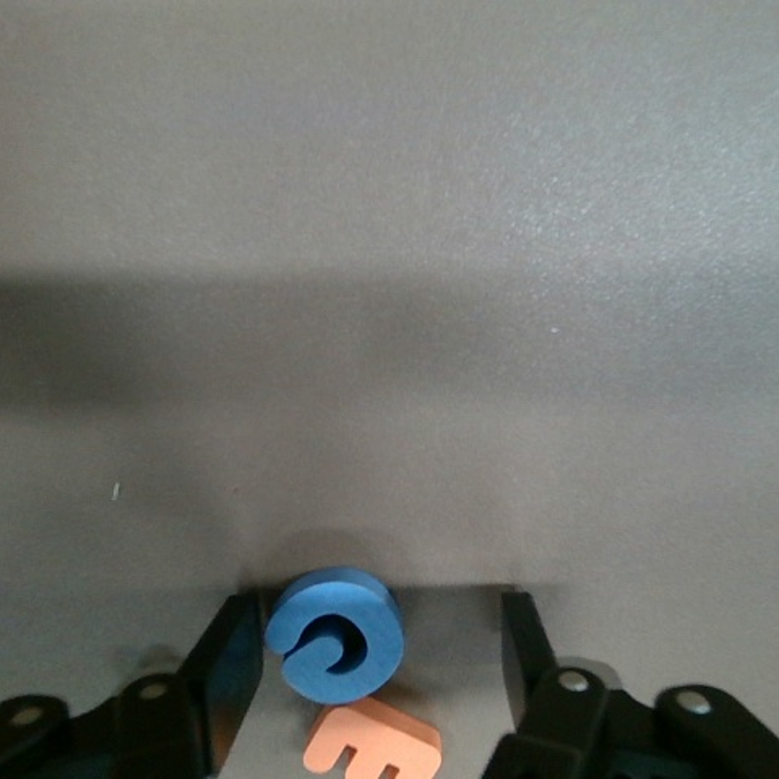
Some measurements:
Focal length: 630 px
From the jaws, how far left or right is the round mid-blue letter at [335, 632] (inches)?
0.4 left

